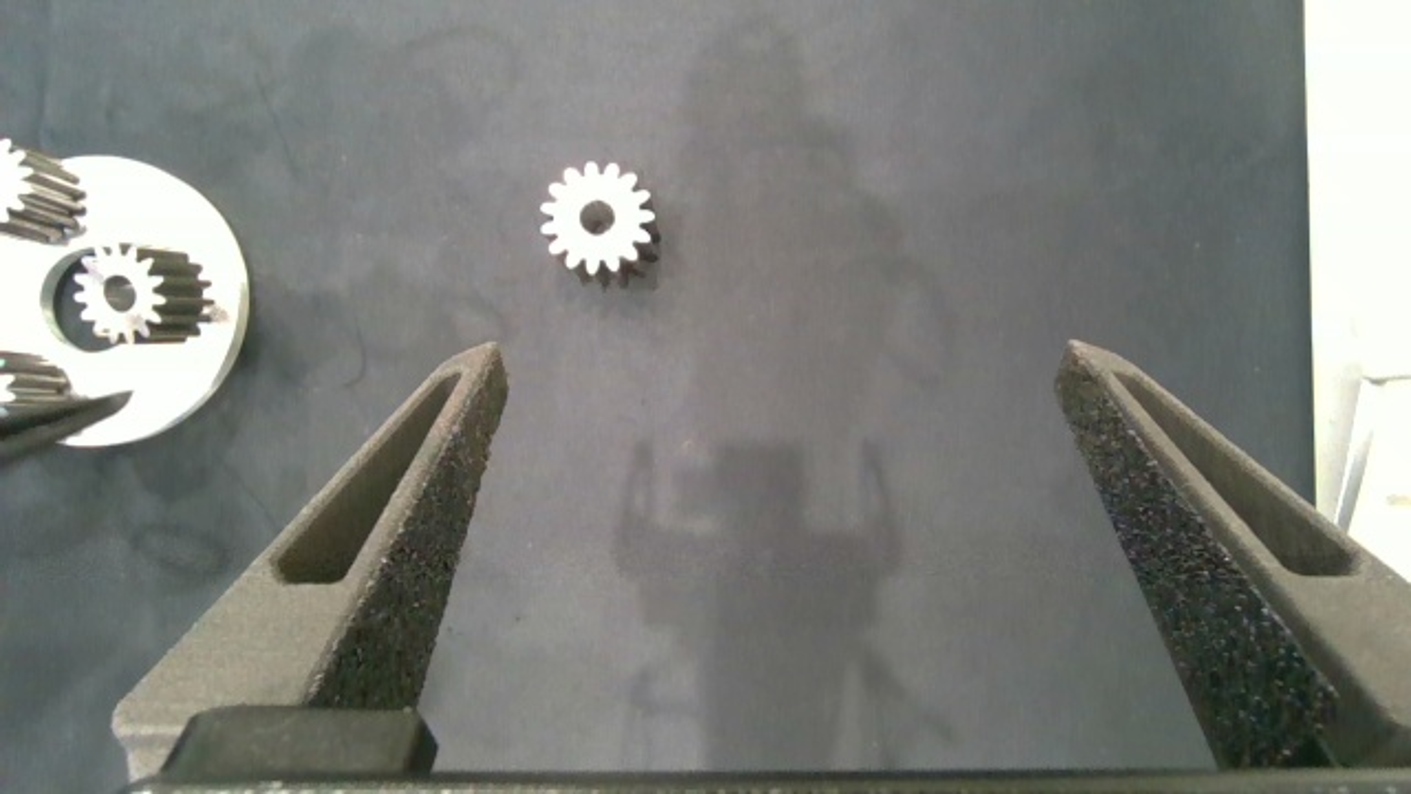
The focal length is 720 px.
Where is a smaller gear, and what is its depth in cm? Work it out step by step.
Pixel: (139, 294)
Endpoints: (143, 248), (143, 342)
Size in pixels = 342 - 248 = 94 px
True size ~ 4.0 cm
Depth = focal length * true size / size in pixels = 720 * 4.0 / 94 = 30.6 cm
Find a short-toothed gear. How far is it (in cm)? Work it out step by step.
Pixel: (600, 230)
Endpoints: (598, 166), (598, 272)
Size in pixels = 272 - 166 = 106 px
True size ~ 4.7 cm
Depth = focal length * true size / size in pixels = 720 * 4.7 / 106 = 31.9 cm
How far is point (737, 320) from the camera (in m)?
0.344
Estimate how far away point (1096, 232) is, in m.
0.345
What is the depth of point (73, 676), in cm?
33.6
